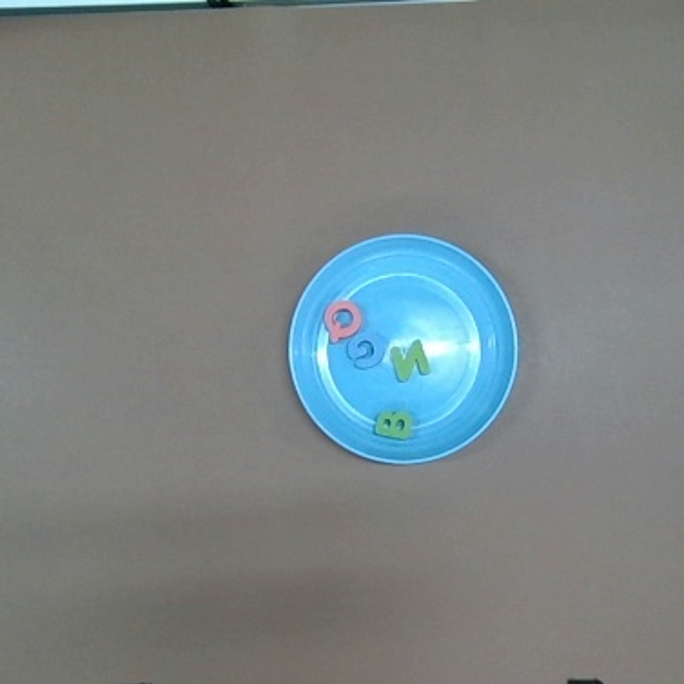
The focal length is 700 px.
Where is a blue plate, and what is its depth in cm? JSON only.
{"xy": [403, 336], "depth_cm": 62.5}
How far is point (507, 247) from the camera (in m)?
0.628
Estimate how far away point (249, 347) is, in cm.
63.2
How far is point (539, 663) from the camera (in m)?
0.639
